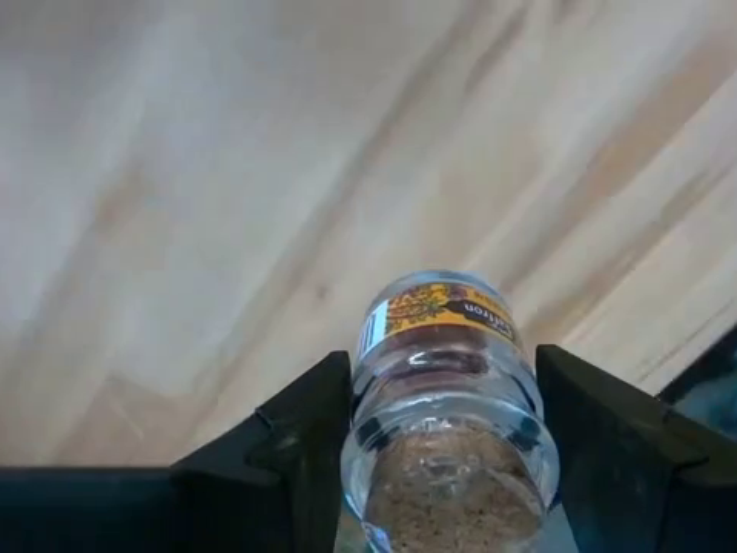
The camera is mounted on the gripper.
> Tell me the distance from the viewpoint to pixel 409,237. In inches, please. Tell me briefly.
10.9 inches or so.
> For this image, determine the depth of pixel 284,395. In inches, please. Answer in a sentence.
I'd estimate 3.2 inches.
> How much extra depth does pixel 731,332 have over pixel 507,446? In inches, please. Answer in a sentence.
My estimate is 9.9 inches.
> In this picture, how far from the camera is pixel 94,57? In inches, please. Tell me briefly.
8.9 inches.
> How far into the scene is pixel 125,140, counting from the camera? In inches, please. Tell me briefly.
Looks like 9.6 inches.
